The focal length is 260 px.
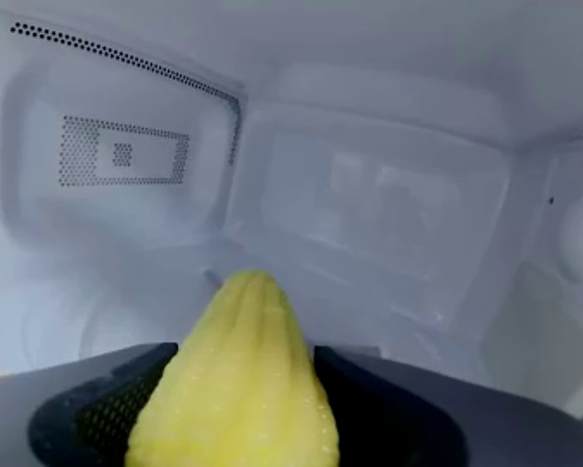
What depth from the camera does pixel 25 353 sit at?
8.9cm

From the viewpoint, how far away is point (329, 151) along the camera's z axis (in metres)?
0.260

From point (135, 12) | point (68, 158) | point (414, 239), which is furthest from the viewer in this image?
point (414, 239)

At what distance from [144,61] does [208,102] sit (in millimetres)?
90

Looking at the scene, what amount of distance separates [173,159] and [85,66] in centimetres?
13.7

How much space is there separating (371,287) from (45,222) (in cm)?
27.8

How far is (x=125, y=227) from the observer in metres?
0.212

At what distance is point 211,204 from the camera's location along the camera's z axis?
11.98 inches

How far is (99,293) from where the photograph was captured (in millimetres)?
153

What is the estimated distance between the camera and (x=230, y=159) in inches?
11.99

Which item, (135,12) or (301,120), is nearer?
(135,12)

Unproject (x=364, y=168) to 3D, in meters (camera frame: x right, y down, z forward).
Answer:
(0.070, -0.061, 0.246)

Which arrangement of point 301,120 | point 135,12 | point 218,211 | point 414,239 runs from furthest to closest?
1. point 218,211
2. point 301,120
3. point 414,239
4. point 135,12

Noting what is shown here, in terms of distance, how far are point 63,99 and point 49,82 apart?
18 mm

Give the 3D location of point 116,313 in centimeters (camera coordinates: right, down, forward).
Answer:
(-11.2, 5.4, 14.4)

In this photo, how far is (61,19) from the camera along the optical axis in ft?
0.287

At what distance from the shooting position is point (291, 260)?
0.281m

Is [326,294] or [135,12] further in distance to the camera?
[326,294]

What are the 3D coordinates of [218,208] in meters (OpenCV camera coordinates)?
(-0.089, -0.031, 0.311)

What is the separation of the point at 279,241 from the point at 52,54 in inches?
10.22

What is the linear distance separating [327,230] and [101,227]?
0.709 ft

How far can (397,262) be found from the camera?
0.242 m

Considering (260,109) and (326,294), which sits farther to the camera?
(260,109)
